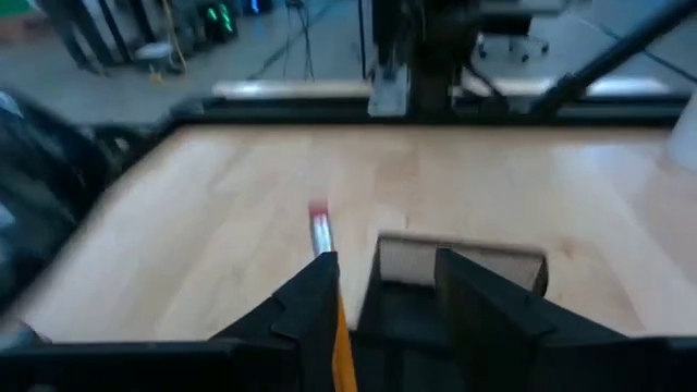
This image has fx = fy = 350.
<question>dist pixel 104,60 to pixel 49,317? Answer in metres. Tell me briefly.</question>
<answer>The actual distance between pixel 104,60 and pixel 49,317 is close to 4.466 metres.</answer>
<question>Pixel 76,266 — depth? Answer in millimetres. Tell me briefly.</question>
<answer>The camera sees pixel 76,266 at a depth of 300 millimetres.</answer>
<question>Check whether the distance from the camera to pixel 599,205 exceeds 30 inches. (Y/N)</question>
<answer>N</answer>
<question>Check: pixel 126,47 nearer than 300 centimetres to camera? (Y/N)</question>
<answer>N</answer>
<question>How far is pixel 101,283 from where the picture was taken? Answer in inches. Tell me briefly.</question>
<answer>From where the picture was taken, pixel 101,283 is about 11.2 inches away.</answer>
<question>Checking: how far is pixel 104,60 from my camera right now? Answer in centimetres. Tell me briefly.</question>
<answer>In this image, the depth of pixel 104,60 is roughly 369.1 centimetres.</answer>
